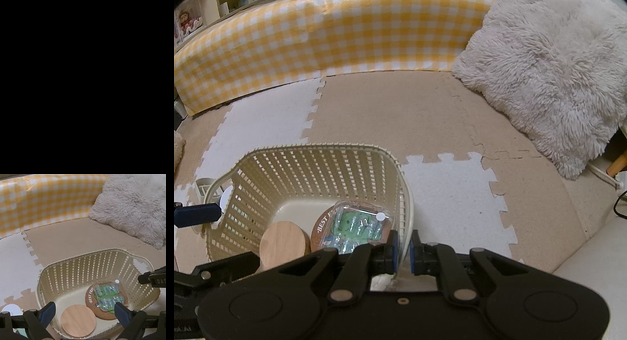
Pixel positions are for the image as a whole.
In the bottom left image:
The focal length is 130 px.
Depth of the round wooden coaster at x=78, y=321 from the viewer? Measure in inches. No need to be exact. The range from the camera to the round wooden coaster at x=78, y=321 is 8 in.
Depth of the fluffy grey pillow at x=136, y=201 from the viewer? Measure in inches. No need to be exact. The range from the camera to the fluffy grey pillow at x=136, y=201 is 17 in.
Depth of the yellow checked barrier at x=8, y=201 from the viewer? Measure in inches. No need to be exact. The range from the camera to the yellow checked barrier at x=8, y=201 is 14 in.
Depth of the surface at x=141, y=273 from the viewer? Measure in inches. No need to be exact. The range from the camera to the surface at x=141, y=273 is 9 in.
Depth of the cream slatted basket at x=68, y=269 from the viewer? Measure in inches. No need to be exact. The range from the camera to the cream slatted basket at x=68, y=269 is 9 in.
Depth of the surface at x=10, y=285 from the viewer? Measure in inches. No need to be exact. The range from the camera to the surface at x=10, y=285 is 11 in.
